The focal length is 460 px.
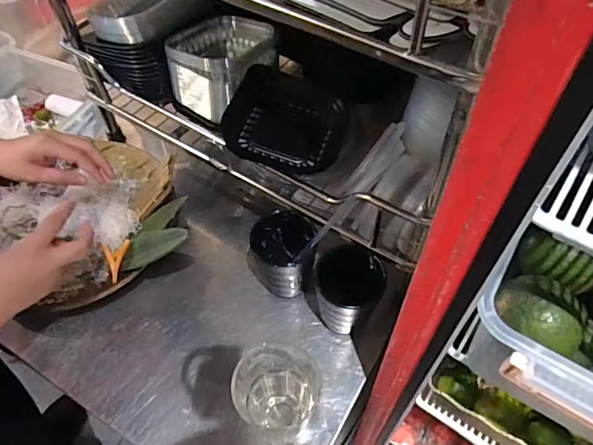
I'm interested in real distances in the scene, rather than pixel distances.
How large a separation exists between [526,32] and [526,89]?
0.02 meters

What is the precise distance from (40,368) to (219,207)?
32.4 centimetres

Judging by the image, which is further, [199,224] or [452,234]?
[199,224]

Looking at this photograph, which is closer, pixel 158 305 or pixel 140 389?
pixel 140 389

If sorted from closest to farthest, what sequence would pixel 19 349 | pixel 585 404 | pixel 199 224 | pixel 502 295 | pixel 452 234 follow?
1. pixel 452 234
2. pixel 585 404
3. pixel 502 295
4. pixel 19 349
5. pixel 199 224

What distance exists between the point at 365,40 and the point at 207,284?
40.4 centimetres

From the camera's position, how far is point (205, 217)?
71.9 cm

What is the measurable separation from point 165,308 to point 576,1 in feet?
1.87

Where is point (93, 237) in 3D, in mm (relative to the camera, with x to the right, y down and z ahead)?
(-262, 19, 599)

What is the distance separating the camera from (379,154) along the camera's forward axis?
0.51m

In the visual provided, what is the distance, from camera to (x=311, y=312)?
0.62 metres

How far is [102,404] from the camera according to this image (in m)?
0.55

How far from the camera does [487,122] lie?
20.5 centimetres

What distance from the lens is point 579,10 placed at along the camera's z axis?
0.16 m

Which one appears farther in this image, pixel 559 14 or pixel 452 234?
pixel 452 234

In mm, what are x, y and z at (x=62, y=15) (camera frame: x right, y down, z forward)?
(-315, -278, 624)

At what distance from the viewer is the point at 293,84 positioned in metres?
0.59

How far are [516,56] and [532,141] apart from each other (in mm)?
40

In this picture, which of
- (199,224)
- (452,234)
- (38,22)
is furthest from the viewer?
(38,22)

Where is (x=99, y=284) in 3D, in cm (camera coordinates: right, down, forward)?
(-25.2, 7.9, 59.2)

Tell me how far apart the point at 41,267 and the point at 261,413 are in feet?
0.93

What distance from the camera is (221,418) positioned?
0.54 metres

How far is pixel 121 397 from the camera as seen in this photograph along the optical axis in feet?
1.83
